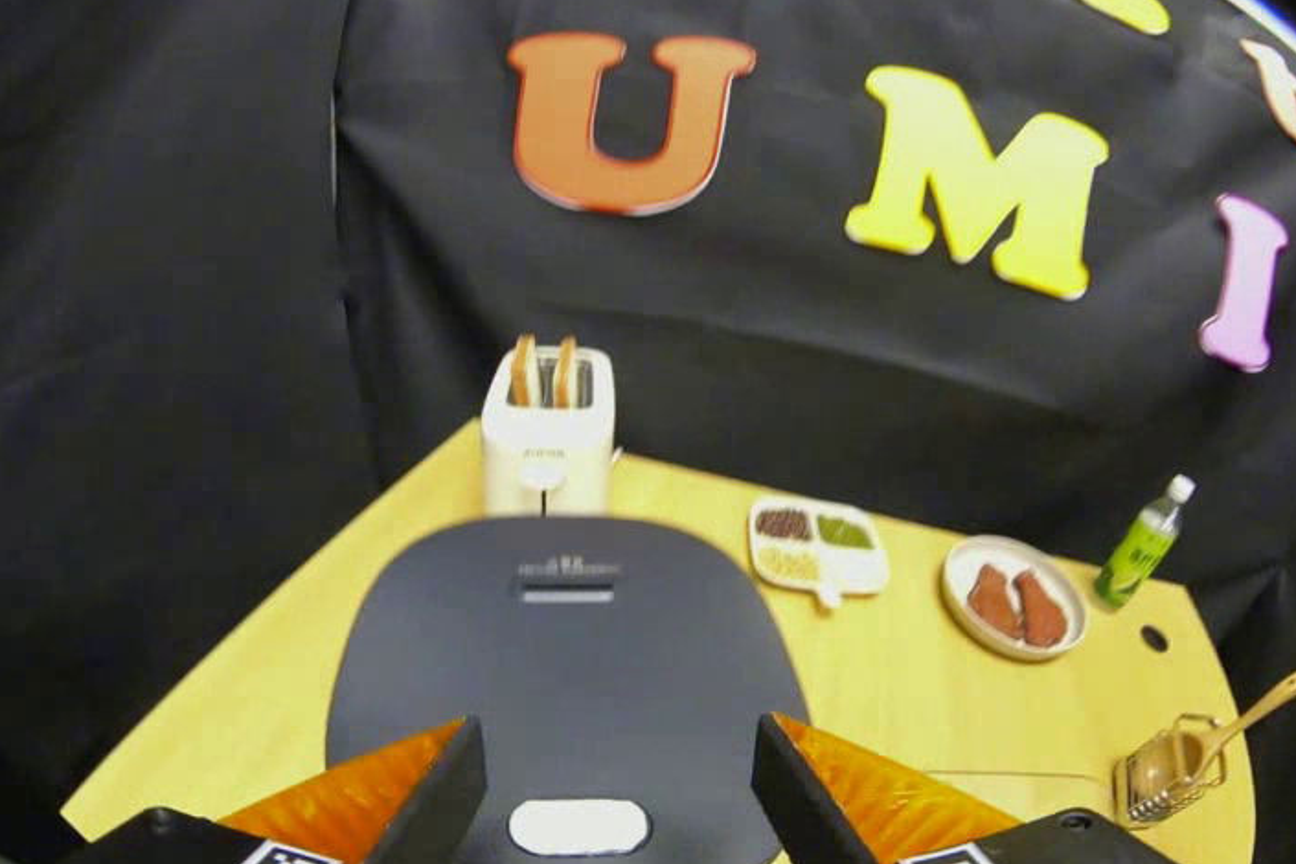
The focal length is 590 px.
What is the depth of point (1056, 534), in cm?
73.9
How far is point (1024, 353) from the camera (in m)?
0.615
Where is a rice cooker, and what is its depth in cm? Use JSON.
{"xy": [565, 679], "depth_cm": 22.3}
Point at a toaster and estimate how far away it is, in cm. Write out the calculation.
Location: (550, 431)
Edge pixels: (482, 426), (614, 426)
Apparent size = 614 − 482 = 132 px
Real size ≈ 11.4 cm
Distance from the camera = focal length × real size / apparent size = 590 × 11.4 / 132 = 51.0 cm
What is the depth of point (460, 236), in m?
0.665
